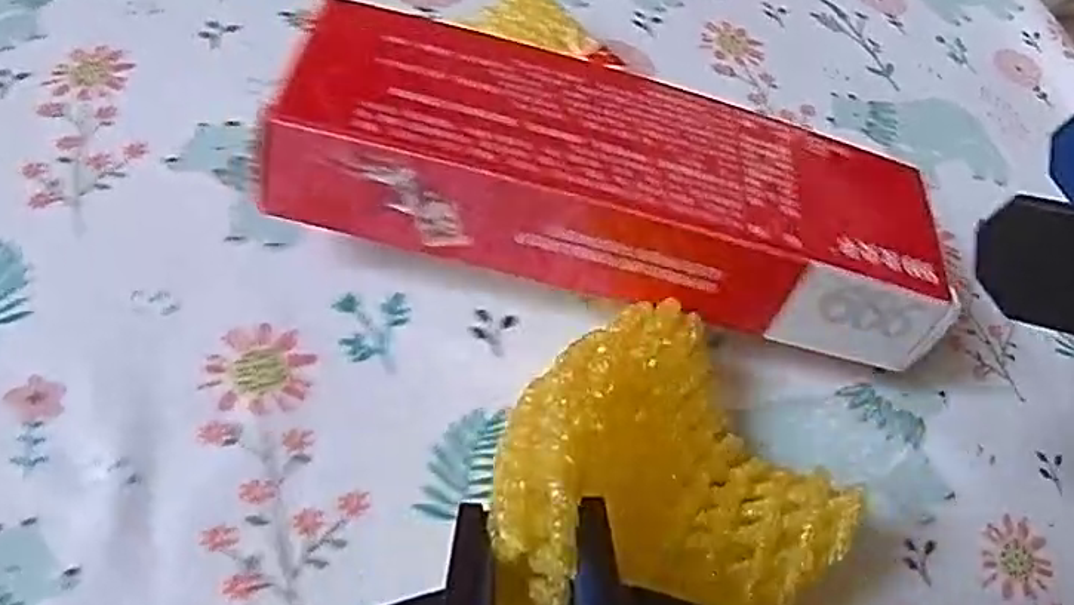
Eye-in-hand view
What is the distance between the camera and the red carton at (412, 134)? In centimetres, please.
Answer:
15.8 centimetres
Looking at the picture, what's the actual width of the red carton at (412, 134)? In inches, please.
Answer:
1.8 inches
